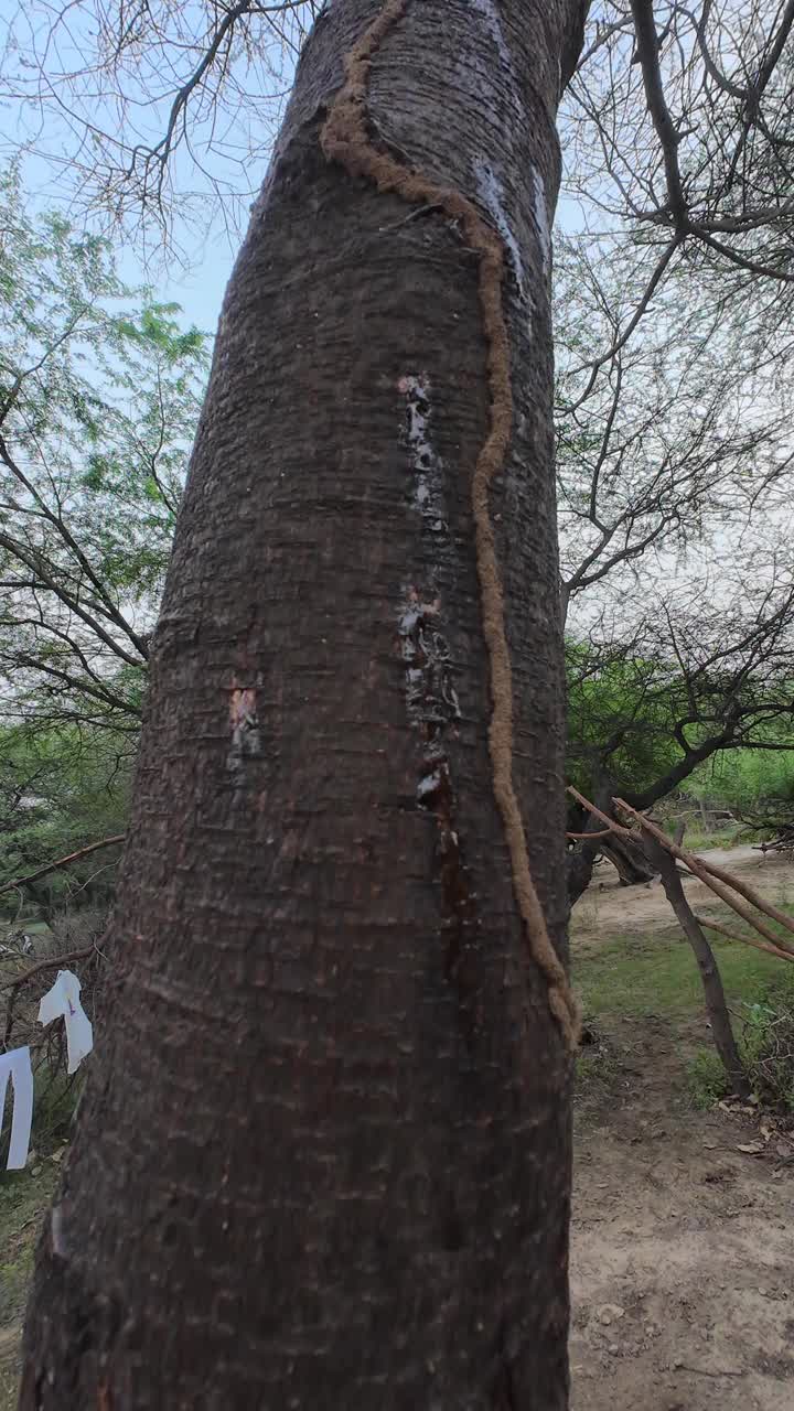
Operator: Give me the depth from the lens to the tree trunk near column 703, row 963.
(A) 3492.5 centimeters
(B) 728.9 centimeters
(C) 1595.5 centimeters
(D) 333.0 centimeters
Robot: D
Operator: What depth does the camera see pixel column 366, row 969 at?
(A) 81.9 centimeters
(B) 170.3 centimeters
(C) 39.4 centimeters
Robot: A
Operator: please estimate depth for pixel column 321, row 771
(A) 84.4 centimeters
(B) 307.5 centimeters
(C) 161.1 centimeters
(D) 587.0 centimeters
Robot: A
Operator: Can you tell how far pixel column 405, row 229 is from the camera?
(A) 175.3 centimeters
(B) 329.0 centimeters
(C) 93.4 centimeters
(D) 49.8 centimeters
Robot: C
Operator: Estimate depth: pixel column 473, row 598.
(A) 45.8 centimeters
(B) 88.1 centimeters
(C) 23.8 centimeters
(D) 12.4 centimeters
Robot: B
